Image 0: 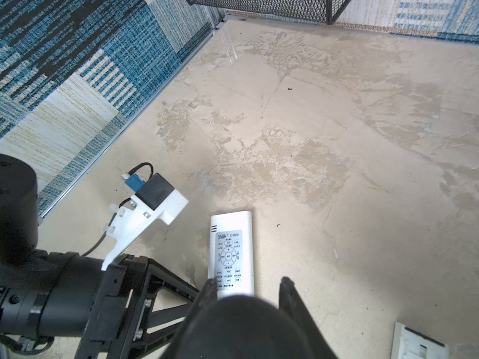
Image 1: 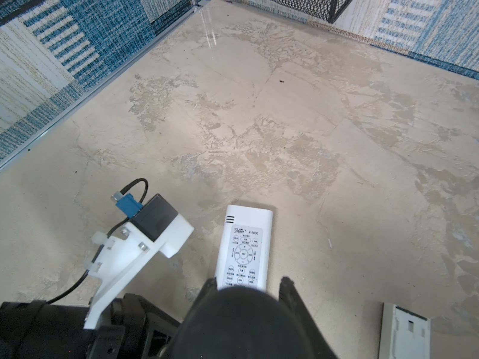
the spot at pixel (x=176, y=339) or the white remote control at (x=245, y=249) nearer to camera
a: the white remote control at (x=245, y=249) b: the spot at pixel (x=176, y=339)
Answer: b: the spot at pixel (x=176, y=339)
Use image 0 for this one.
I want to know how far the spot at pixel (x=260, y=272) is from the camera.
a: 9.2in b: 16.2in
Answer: a: 9.2in
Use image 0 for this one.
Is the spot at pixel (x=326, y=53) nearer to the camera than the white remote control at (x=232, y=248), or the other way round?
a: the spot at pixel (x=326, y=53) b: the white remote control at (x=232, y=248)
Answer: b: the white remote control at (x=232, y=248)
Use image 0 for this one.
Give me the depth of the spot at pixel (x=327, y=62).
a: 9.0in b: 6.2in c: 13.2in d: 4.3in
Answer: c: 13.2in
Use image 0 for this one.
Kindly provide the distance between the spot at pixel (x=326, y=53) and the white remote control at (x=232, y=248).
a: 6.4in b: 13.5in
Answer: b: 13.5in
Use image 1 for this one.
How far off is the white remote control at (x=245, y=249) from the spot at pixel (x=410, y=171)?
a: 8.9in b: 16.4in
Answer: a: 8.9in
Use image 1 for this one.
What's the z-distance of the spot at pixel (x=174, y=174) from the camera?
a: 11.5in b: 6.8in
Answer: a: 11.5in
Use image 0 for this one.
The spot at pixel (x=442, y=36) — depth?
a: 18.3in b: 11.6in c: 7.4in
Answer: b: 11.6in
